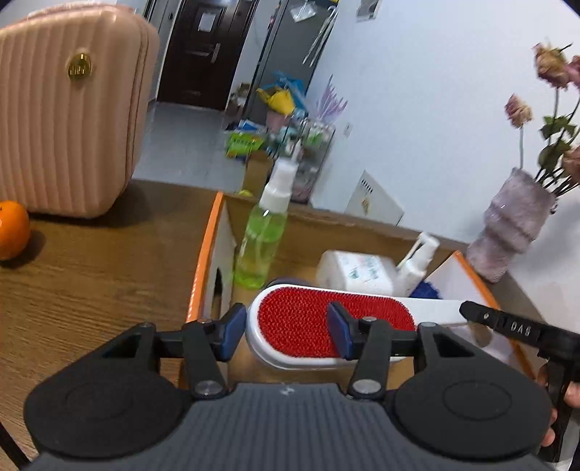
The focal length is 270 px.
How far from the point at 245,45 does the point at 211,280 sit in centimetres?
450.7

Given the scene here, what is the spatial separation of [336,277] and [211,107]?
4498mm

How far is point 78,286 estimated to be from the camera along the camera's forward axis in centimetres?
19.1

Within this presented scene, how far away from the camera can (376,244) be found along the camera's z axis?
0.316 meters

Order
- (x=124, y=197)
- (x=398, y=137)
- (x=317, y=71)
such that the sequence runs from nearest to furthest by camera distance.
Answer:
(x=124, y=197)
(x=398, y=137)
(x=317, y=71)

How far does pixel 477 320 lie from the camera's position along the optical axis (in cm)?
23.2

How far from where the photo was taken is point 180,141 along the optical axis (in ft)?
8.321

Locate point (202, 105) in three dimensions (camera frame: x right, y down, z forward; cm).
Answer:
(-142.6, -221.8, 389.3)

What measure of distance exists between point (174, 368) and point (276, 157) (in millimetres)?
2106

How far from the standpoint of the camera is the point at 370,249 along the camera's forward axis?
1.044 ft

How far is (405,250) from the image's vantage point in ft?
1.075

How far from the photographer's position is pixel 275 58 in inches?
89.48

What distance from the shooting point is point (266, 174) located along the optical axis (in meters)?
1.956

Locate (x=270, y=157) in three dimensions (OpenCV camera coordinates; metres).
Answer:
(-0.151, -0.692, 2.158)

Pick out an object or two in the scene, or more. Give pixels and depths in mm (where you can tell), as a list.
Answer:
- green spray bottle (261, 239): 230 mm
- white spray bottle (417, 261): 272 mm
- white pack (355, 268): 272 mm
- pink suitcase (65, 116)
- lint brush (389, 307): 175 mm
- open cardboard box (205, 254): 181 mm

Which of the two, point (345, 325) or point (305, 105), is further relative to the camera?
point (305, 105)

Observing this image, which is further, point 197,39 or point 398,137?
point 197,39

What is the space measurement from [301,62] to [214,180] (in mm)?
1551
